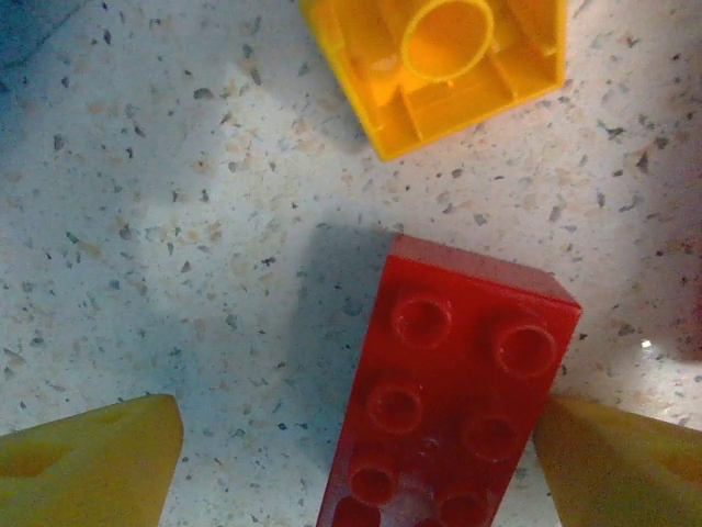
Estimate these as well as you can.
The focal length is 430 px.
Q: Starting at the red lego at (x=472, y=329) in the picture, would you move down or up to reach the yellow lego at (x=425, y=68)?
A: Up
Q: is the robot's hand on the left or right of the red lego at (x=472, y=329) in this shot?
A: Left
